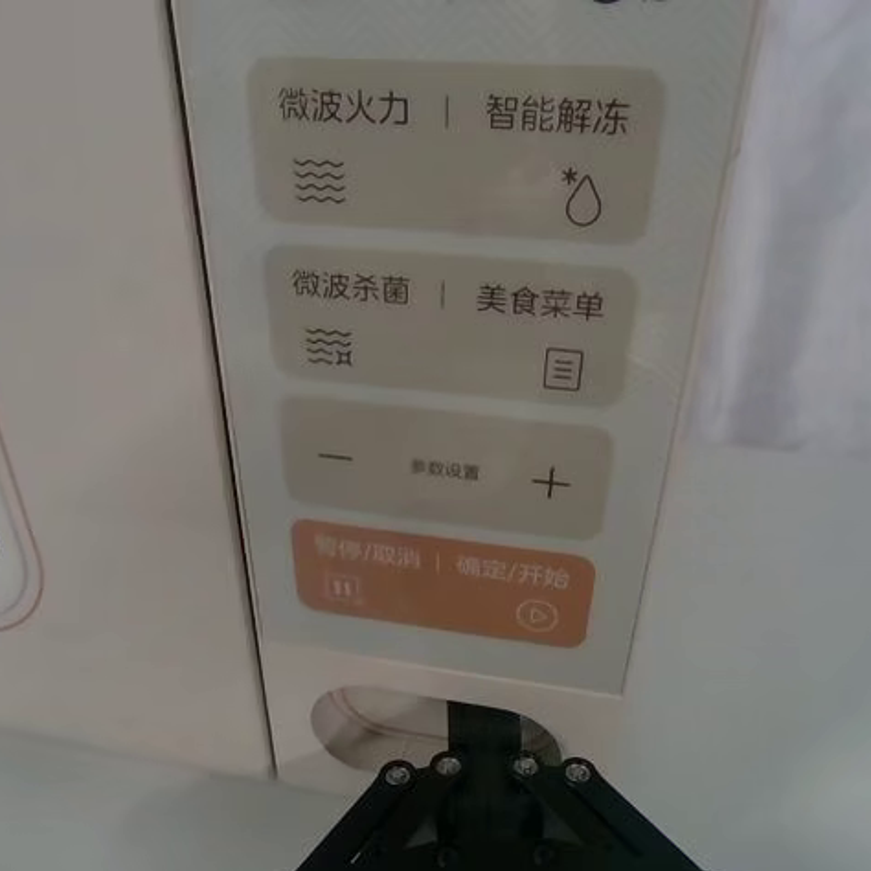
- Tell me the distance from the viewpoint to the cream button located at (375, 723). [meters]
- The depth of the cream button located at (375, 723) is 0.167 meters.
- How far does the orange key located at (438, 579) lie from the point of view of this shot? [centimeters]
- The range from the camera to the orange key located at (438, 579) is 14.1 centimeters.
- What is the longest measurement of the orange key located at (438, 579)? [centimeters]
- The actual length of the orange key located at (438, 579) is close to 5.9 centimeters.
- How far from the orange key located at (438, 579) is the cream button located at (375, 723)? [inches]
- A straight line from the cream button located at (375, 723) to the orange key located at (438, 579) would be 1.9 inches long.
